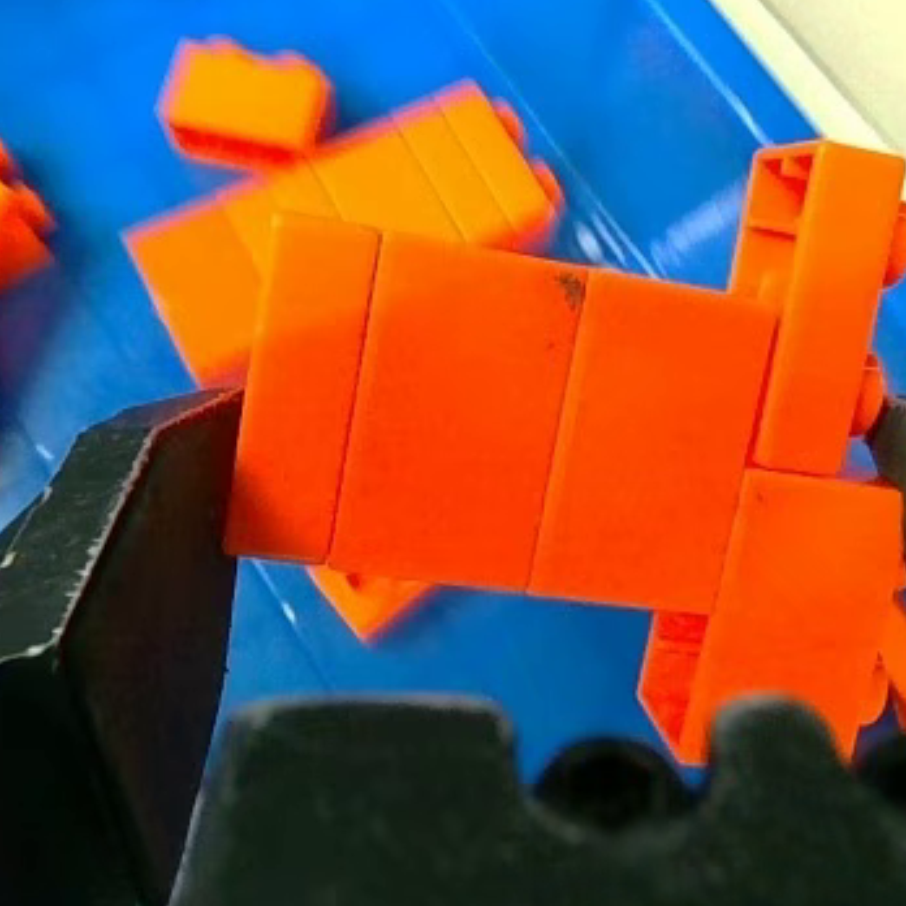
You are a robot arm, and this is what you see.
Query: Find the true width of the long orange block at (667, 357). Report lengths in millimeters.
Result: 18
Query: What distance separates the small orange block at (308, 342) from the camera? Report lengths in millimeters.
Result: 93
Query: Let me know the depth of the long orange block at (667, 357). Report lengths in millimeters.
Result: 95
